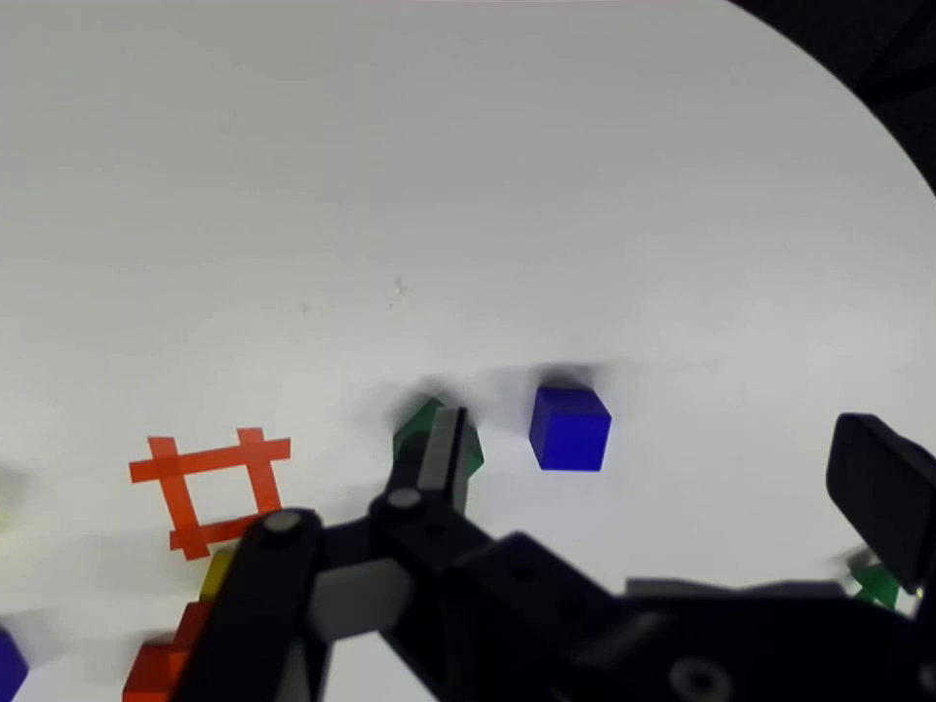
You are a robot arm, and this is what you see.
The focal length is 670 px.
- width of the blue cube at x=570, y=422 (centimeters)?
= 6.2
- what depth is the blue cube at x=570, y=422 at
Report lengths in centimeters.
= 50.3
